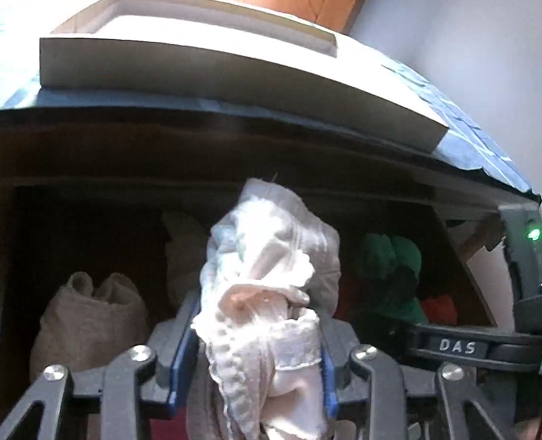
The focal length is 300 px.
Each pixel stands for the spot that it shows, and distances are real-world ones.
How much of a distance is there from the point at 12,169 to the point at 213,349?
0.143 metres

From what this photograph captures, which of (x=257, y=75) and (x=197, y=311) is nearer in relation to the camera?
(x=197, y=311)

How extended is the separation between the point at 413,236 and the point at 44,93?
36.6 centimetres

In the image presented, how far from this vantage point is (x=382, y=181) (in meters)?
0.223

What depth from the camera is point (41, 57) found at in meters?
0.105

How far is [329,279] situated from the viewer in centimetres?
12.3

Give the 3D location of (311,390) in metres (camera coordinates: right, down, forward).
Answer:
(0.014, 0.056, 0.085)

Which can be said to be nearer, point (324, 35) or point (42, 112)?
point (42, 112)

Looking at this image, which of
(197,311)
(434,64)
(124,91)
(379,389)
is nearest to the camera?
(379,389)

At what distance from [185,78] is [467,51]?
33.38 inches

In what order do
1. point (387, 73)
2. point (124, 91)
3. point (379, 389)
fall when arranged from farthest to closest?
point (387, 73) > point (124, 91) > point (379, 389)

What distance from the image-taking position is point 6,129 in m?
0.095

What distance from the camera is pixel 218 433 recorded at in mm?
84

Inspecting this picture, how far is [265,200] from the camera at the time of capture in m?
0.128

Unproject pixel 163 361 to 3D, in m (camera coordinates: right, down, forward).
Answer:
(-0.029, 0.039, 0.071)

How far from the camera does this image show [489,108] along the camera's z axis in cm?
59.6

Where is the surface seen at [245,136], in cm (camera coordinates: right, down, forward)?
(-1.3, -4.3, 14.9)

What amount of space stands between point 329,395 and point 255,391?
0.025 metres

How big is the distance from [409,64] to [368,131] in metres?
0.779

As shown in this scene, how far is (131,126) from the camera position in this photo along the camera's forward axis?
0.125m

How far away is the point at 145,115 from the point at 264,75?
0.071 metres

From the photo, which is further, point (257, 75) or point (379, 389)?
point (257, 75)

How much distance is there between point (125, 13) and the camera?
0.886ft
